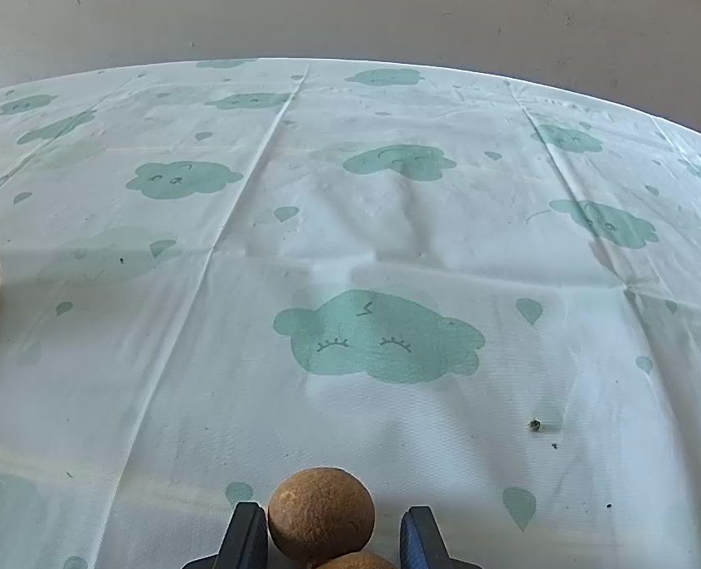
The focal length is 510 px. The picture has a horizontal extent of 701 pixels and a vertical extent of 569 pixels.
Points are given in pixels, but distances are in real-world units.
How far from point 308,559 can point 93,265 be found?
0.15 m

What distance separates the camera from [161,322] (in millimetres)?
171

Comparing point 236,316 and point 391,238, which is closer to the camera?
point 236,316

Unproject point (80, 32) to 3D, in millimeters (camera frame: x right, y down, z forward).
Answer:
(-522, -538, 839)

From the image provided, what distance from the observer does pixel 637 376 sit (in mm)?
163

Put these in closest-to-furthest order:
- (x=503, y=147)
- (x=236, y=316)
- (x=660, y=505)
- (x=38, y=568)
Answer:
(x=38, y=568)
(x=660, y=505)
(x=236, y=316)
(x=503, y=147)

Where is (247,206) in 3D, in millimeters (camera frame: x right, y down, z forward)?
(-47, -38, 234)

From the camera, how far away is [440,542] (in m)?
0.09

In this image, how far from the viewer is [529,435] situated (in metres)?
0.14

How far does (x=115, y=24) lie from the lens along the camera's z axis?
0.82 m

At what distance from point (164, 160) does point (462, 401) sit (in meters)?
0.22

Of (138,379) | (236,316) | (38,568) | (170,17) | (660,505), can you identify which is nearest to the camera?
(38,568)

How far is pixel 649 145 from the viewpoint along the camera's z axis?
36.7 centimetres

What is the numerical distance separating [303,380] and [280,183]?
0.13 metres

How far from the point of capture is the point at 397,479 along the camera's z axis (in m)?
0.13

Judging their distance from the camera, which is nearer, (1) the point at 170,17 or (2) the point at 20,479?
(2) the point at 20,479

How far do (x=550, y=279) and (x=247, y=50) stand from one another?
0.81m

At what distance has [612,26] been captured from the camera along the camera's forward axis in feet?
2.30

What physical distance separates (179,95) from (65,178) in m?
0.14

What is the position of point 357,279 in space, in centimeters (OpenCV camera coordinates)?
(0.3, -0.2, 19.3)

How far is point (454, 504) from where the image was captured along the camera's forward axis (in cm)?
12.3

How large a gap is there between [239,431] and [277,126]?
228 millimetres

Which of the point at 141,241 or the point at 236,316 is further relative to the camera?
the point at 141,241
